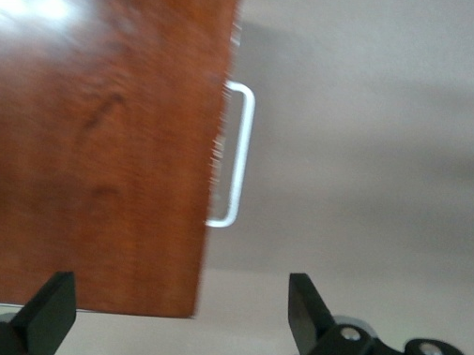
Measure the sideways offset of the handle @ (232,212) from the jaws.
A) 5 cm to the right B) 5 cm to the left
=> A
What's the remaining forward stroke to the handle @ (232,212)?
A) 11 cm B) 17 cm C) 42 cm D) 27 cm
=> C
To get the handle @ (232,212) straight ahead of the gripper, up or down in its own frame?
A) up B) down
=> B
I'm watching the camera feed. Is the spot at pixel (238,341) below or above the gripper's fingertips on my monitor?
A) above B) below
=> B
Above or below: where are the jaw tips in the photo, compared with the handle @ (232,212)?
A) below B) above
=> A
